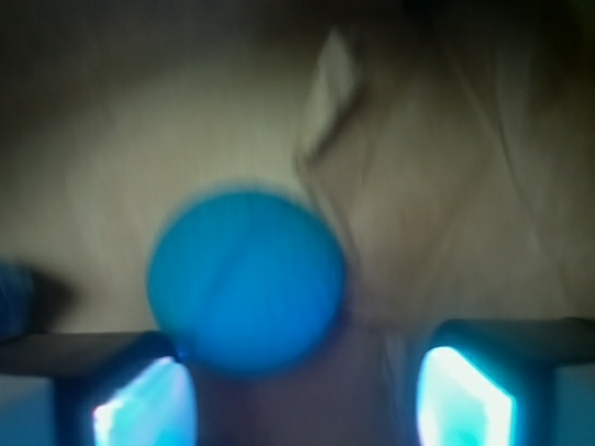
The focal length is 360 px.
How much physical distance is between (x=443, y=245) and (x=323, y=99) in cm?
4.7

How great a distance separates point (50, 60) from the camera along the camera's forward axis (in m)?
0.09

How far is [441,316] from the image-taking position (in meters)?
0.09

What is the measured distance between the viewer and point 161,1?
9.2 cm

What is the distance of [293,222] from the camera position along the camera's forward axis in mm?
66

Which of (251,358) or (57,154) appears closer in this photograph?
(251,358)

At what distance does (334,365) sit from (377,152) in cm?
5.5

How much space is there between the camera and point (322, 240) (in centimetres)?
6.8

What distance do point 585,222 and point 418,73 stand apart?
0.06m

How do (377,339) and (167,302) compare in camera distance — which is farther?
(377,339)

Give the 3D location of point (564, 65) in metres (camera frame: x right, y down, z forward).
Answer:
(0.065, -0.039, 0.084)

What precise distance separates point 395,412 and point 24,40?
135 mm

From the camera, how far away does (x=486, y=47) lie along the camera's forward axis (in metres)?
0.09

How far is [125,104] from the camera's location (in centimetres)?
9.9

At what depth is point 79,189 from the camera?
3.89 inches

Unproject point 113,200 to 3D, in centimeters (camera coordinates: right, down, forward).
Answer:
(-5.1, -0.6, 9.8)
